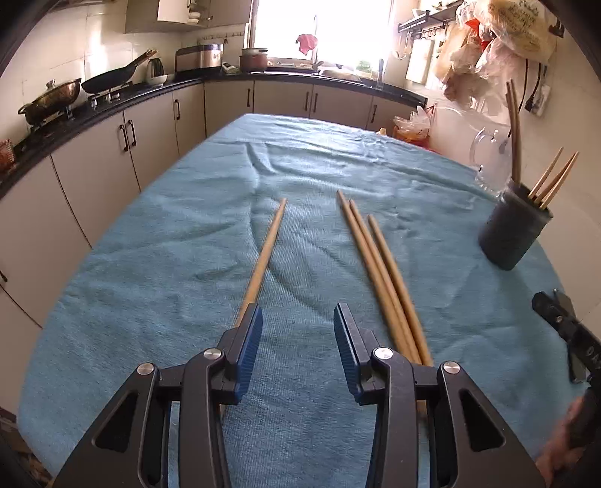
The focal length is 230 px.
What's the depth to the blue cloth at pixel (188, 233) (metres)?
0.191 m or so.
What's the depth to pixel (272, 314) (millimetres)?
The camera is 150 mm from pixel (272, 314).
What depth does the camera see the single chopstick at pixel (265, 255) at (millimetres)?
Approximately 182 mm.
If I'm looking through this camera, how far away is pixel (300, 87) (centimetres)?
That's 114.7 cm.
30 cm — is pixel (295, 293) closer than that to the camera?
Yes.
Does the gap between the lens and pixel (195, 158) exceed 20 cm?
Yes.
